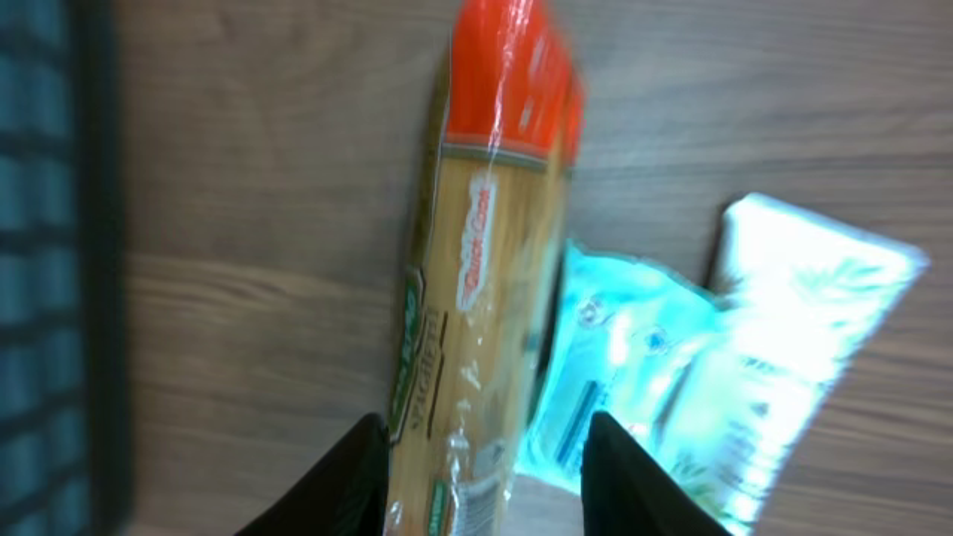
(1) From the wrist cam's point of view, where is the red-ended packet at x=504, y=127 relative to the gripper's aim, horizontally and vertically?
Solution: It needs 10 millimetres right and 41 millimetres up.
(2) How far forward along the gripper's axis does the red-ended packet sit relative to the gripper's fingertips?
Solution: About 111 millimetres along the axis.
